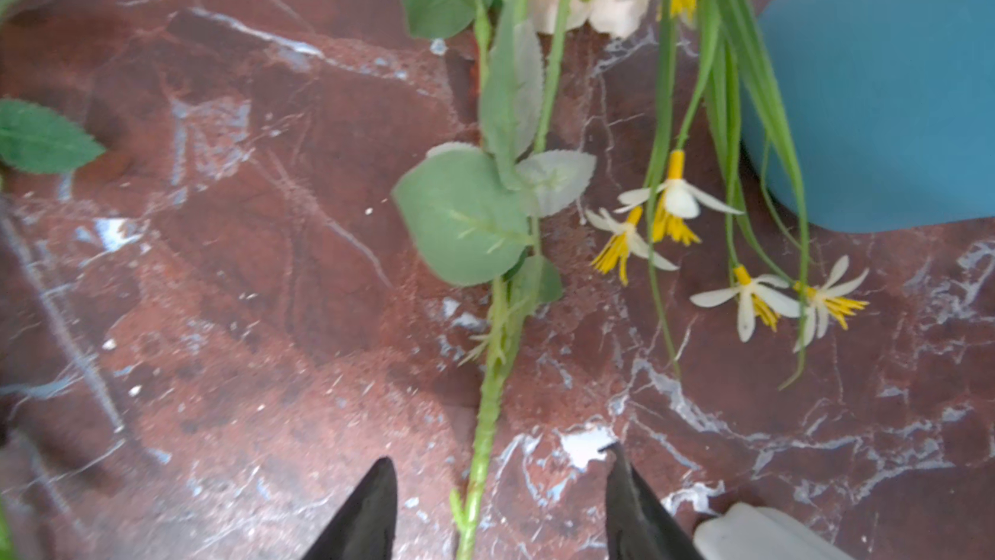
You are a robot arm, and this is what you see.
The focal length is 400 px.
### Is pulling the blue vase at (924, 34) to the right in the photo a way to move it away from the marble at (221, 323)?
yes

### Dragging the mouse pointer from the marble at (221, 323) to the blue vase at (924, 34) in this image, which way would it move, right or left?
right

